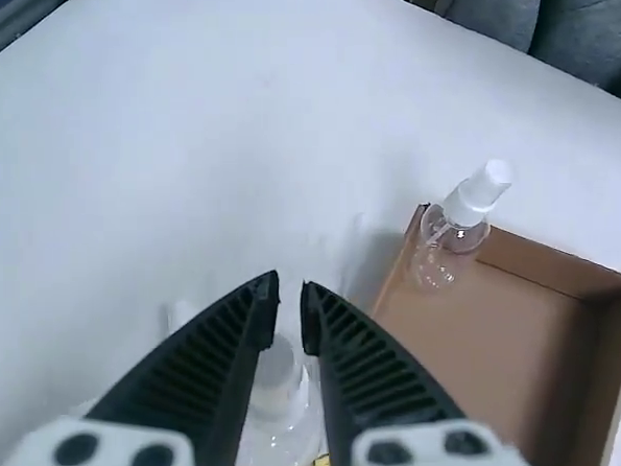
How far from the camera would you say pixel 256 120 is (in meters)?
0.456

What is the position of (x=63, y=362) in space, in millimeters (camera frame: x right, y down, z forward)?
(-199, 104, 380)

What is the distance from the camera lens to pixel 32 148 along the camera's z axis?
1.562 ft

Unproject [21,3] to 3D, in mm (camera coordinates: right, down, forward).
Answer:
(-336, -266, 537)

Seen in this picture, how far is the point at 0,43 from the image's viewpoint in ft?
1.781

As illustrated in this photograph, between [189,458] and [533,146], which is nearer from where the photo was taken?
[189,458]

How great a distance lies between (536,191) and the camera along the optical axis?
39.5cm

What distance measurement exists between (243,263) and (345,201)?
10.3cm

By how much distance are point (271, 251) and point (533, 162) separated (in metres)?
0.233

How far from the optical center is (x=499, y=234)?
325mm

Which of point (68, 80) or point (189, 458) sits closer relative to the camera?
point (189, 458)

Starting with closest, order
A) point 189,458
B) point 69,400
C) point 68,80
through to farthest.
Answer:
point 189,458, point 69,400, point 68,80

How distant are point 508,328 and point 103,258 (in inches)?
13.21

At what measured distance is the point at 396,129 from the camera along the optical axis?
0.435 metres

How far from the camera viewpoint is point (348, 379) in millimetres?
96

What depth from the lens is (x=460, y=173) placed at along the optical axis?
1.341 ft

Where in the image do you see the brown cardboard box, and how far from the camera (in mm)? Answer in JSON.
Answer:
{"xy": [554, 263], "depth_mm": 324}

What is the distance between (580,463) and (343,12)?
1.458 ft
